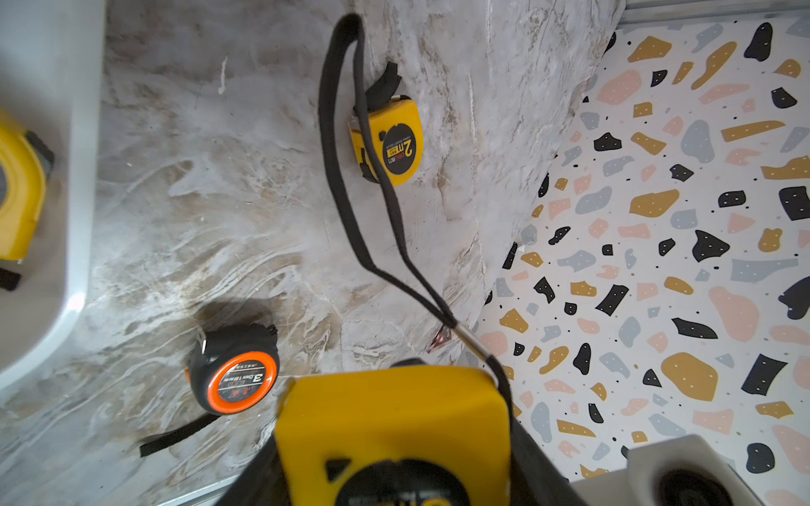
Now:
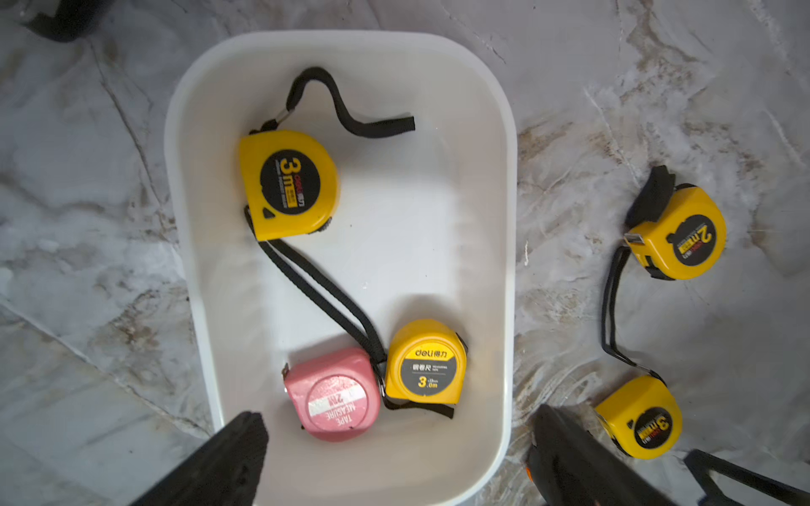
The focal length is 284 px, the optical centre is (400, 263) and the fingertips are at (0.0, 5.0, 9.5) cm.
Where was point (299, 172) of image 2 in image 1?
out of view
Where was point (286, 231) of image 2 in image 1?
out of view
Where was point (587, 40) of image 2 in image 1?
out of view
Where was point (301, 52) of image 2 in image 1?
out of view
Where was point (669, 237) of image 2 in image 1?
[382, 134]
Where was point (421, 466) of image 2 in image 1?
out of view
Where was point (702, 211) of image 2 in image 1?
[410, 124]
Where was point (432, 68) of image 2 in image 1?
out of view
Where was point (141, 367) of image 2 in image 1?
out of view
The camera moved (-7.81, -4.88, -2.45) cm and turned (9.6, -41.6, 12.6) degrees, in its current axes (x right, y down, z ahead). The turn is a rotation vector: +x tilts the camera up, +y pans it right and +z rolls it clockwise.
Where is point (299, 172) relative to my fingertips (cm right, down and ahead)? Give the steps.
Match in image 1: out of view, so can't triangulate
Depth ≈ 16.6 cm
Right of the camera ≈ -5.9 cm
Down from the camera ≈ -5.0 cm
From the fingertips = (right, down, depth) - fingertips = (-5.9, -5.0, 16.6) - (0.0, 5.0, 9.5) = (-5.9, -10.0, 7.1) cm
Would the fingertips close on that exact spot? no
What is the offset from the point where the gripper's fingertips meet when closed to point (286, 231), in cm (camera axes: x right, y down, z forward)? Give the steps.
Match in image 1: out of view, so can't triangulate
Depth ≈ 17.3 cm
Right of the camera ≈ -7.0 cm
Down from the camera ≈ -1.8 cm
From the fingertips = (right, down, depth) - fingertips = (-7.0, -1.8, 17.3) - (0.0, 5.0, 9.5) = (-7.0, -6.8, 7.8) cm
Would the fingertips close on that exact spot? no
